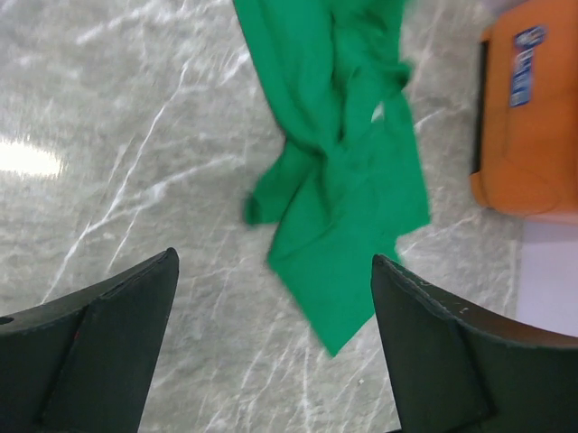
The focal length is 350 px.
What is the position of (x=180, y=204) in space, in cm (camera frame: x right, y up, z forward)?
(-9.8, 1.3, 32.1)

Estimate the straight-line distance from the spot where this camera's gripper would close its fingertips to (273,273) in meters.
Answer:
0.232

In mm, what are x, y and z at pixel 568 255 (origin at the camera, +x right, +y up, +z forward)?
(534, -70, 664)

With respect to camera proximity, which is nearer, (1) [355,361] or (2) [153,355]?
(2) [153,355]

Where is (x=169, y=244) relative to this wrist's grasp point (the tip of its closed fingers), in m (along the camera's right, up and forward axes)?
(-0.100, -0.005, 0.167)

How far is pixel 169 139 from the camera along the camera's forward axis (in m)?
0.315

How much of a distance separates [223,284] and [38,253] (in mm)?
154

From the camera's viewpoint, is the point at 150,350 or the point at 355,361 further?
the point at 355,361

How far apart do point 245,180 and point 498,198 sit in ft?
1.407

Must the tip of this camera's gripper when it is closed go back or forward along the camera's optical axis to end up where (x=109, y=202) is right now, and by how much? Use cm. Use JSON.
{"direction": "forward", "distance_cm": 14.0}

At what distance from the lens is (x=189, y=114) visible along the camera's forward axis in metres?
0.325

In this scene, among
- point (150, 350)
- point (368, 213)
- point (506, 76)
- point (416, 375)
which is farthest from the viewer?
point (506, 76)

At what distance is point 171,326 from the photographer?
0.317 m

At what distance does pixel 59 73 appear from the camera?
26.8cm

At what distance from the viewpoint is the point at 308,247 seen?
396 mm

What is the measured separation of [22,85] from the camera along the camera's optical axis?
255mm

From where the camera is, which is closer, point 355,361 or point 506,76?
point 355,361

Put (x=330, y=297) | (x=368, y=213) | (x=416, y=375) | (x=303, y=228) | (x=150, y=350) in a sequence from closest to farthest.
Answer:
(x=416, y=375), (x=150, y=350), (x=303, y=228), (x=330, y=297), (x=368, y=213)

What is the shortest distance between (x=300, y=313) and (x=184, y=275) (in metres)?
0.142

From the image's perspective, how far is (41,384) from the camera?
0.068 m

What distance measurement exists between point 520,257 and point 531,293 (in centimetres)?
7.3

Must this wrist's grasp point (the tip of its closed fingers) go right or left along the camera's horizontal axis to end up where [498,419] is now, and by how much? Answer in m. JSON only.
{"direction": "right", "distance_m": 0.044}

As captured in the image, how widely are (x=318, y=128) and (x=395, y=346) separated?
1.071 ft

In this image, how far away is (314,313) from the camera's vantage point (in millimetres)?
406

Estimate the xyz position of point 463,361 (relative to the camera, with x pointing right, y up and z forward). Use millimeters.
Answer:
(36, -29, 71)

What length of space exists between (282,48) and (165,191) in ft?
0.661

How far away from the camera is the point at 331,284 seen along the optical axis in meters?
0.419
